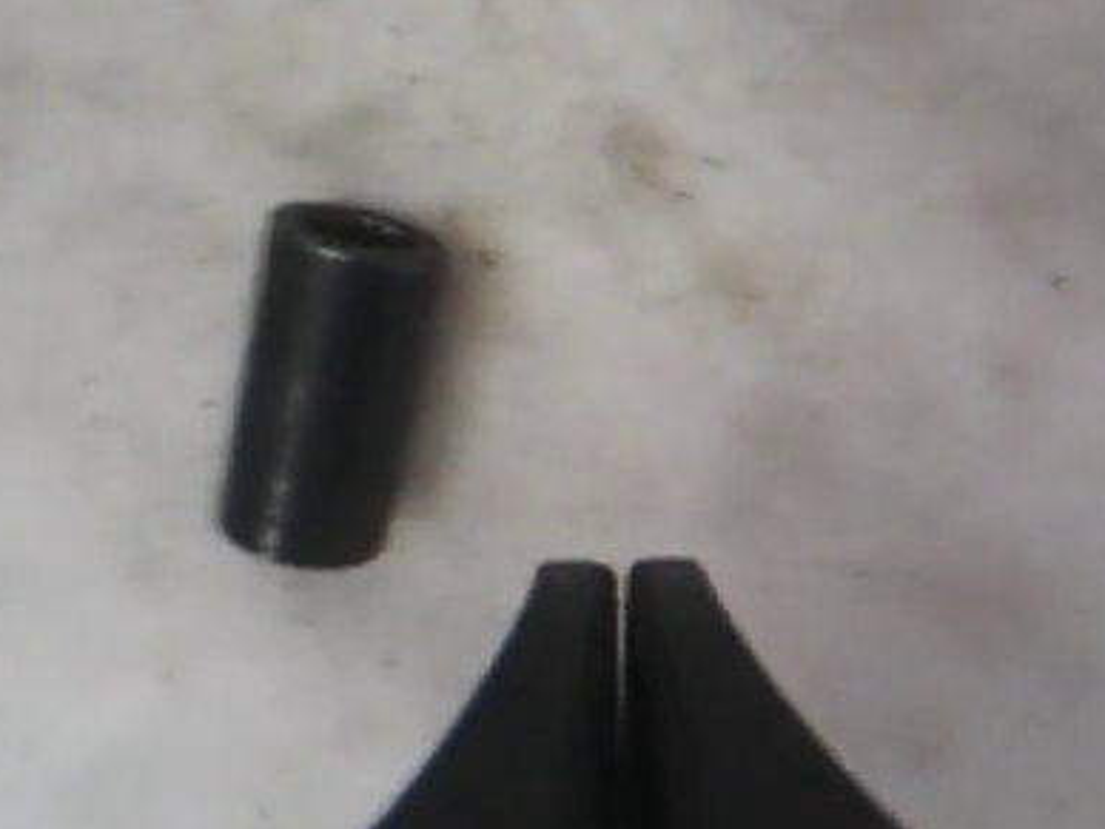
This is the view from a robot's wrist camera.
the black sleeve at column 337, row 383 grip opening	0.018 m
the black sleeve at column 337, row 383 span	0.037 m
